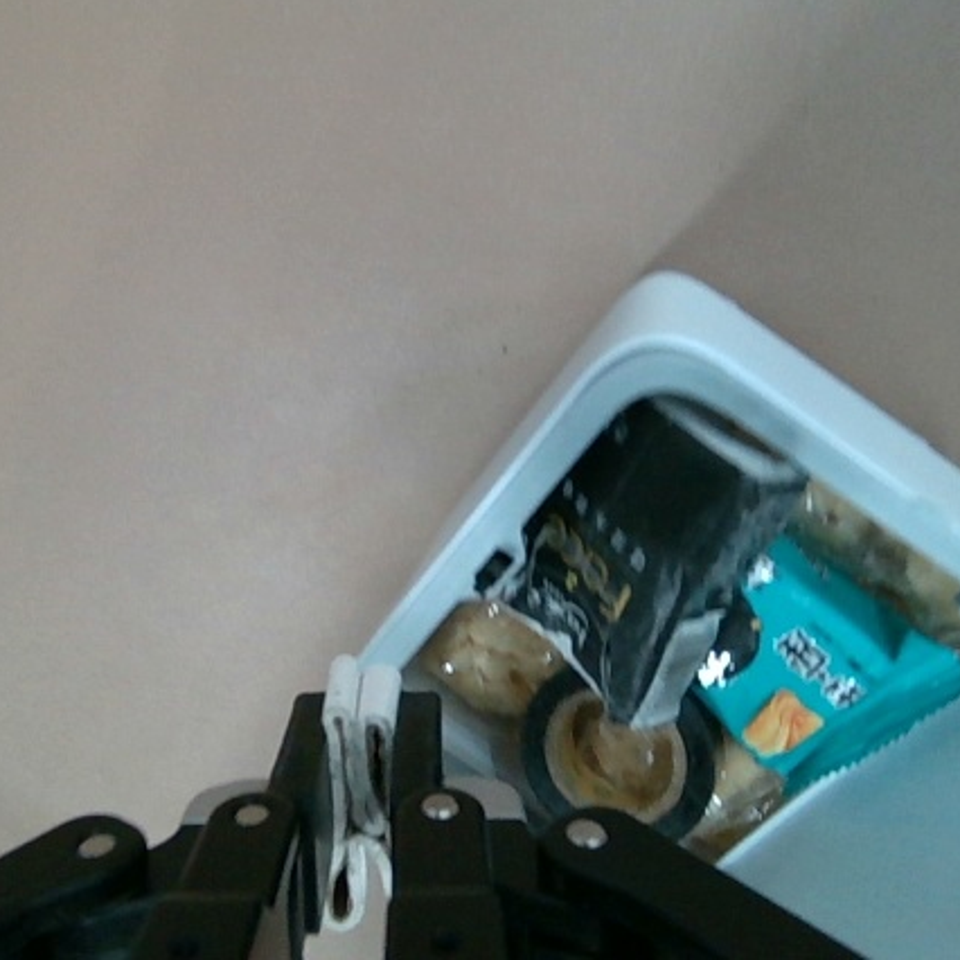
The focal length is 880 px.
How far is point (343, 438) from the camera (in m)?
0.352
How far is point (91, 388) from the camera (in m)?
0.377
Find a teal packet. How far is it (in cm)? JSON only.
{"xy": [848, 677], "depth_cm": 21.4}
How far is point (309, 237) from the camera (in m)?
0.327
